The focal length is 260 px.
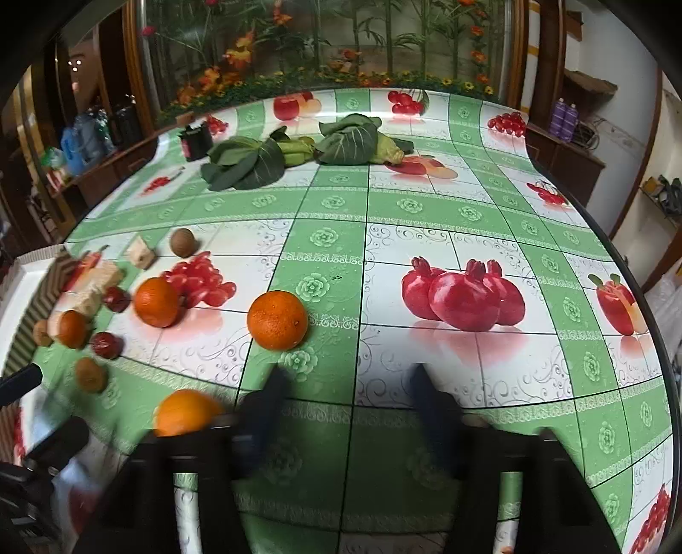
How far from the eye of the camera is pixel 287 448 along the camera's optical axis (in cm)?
10.6

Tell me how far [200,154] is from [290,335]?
0.415 metres

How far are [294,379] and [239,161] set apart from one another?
0.849 ft

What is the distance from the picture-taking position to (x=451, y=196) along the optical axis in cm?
23.5

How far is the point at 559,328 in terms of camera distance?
13.7cm

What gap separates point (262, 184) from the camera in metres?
0.257

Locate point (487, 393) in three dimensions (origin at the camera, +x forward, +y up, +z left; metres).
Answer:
(0.117, -0.047, -0.076)

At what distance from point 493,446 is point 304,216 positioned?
206 millimetres

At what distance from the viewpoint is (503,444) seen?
0.062 meters

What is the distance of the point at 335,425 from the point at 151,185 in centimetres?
44.8

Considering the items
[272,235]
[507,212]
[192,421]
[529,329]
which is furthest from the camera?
[507,212]

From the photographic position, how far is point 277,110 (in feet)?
1.239

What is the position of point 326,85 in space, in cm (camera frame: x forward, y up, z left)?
(85.4, 94.6, 7.0)

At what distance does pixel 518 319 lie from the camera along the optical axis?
0.472 feet

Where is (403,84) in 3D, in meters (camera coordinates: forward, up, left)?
(0.830, 0.954, -0.264)

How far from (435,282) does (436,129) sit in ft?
1.159

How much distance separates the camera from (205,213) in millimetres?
228

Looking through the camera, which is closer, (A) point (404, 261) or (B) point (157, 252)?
(A) point (404, 261)

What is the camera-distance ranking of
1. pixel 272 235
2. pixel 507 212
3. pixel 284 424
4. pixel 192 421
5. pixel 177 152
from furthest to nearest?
pixel 177 152 > pixel 507 212 > pixel 272 235 > pixel 284 424 > pixel 192 421

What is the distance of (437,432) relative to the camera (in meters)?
0.078

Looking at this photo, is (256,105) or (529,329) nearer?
(529,329)

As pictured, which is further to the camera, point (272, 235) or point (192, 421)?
point (272, 235)

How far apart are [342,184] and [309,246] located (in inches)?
4.03
